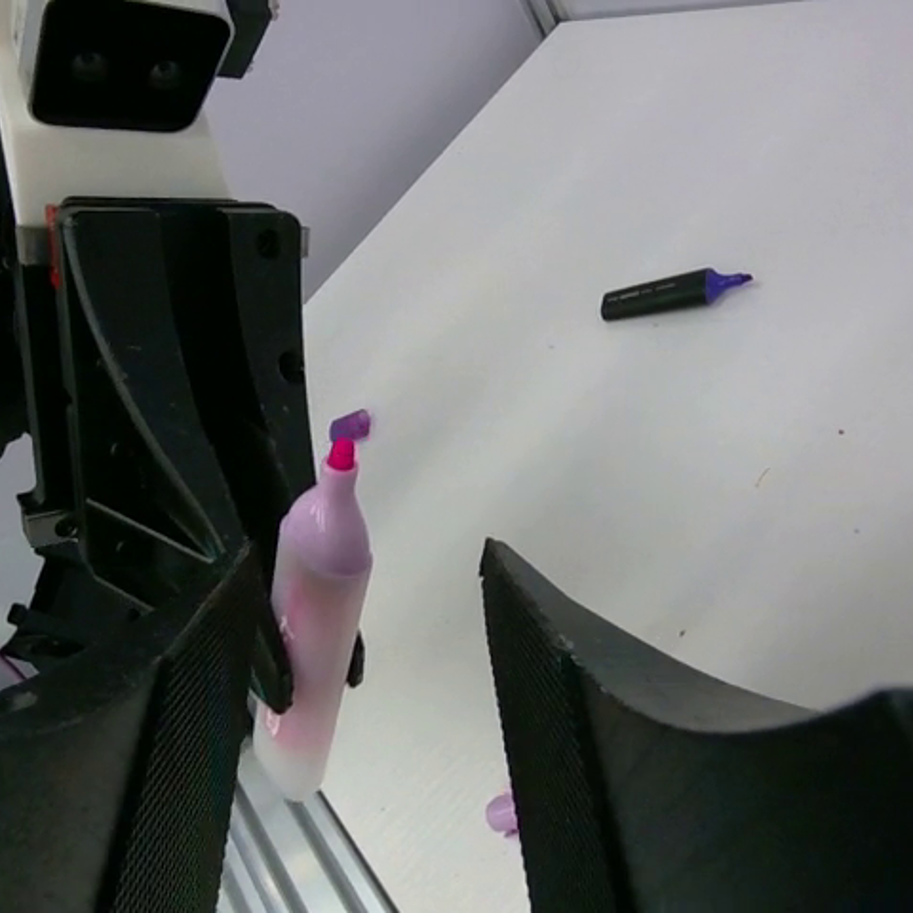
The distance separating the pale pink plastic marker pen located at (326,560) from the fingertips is 9 mm.
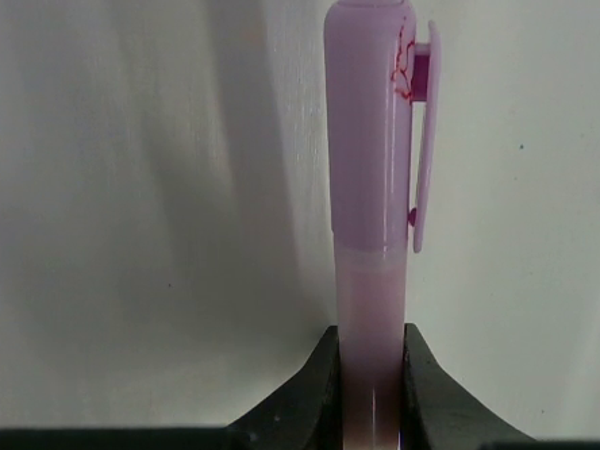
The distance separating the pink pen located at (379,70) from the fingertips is 86 mm.
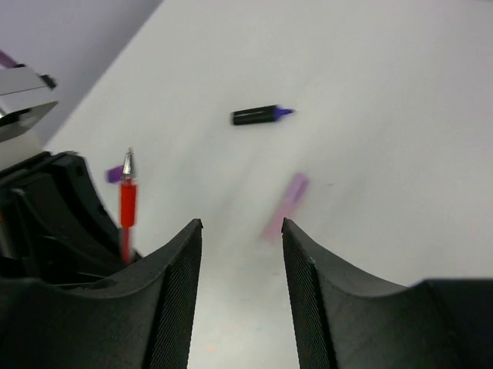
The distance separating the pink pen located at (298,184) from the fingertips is 268 mm.
